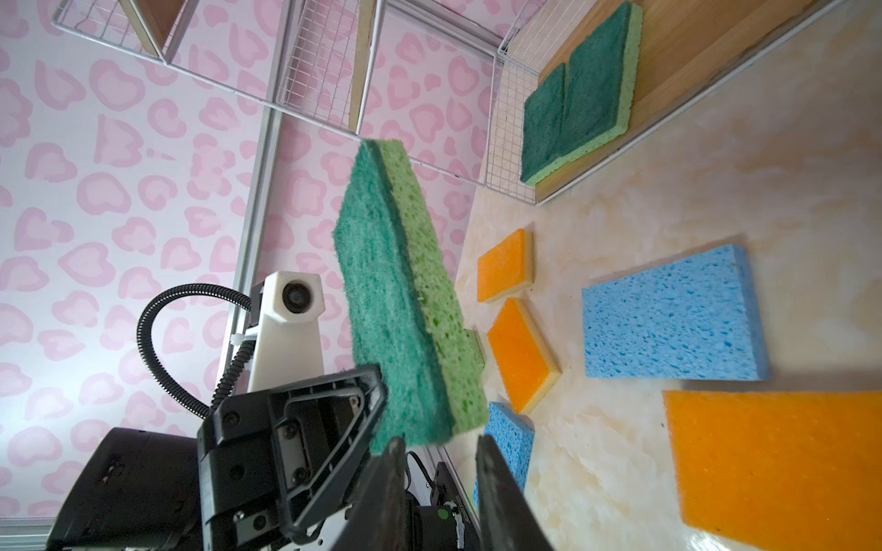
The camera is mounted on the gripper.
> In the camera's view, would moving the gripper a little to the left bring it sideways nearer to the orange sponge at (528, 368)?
no
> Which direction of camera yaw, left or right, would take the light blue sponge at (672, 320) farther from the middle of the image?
left
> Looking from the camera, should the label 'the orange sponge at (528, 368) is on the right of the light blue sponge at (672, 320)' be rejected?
yes
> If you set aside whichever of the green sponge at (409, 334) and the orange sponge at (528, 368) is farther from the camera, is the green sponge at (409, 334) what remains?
yes
